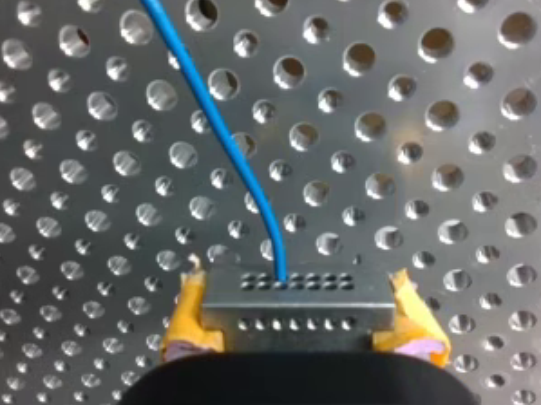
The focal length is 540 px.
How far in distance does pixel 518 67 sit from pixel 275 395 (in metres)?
0.113

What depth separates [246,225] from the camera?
188 millimetres

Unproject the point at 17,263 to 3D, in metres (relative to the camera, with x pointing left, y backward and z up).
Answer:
(0.098, -0.215, -0.024)

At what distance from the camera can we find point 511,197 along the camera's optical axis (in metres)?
0.164

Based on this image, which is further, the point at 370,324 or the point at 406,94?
the point at 406,94

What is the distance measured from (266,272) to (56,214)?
0.347ft

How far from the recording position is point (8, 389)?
261 mm

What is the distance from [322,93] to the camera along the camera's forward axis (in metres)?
0.158

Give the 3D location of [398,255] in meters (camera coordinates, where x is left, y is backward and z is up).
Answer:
(-0.044, -0.183, -0.018)

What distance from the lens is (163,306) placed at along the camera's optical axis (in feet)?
0.704

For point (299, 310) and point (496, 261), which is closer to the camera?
point (299, 310)

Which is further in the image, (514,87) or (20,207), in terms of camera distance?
(20,207)

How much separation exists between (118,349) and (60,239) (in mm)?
59

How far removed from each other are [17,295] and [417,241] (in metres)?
0.163

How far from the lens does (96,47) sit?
0.163 meters

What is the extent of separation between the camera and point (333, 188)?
173 mm

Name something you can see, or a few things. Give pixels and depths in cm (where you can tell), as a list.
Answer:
- grey connector (295, 302): 11.3 cm
- blue cable (219, 132)
- perforated table (489, 167): 16.0 cm

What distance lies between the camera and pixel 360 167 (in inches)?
6.61
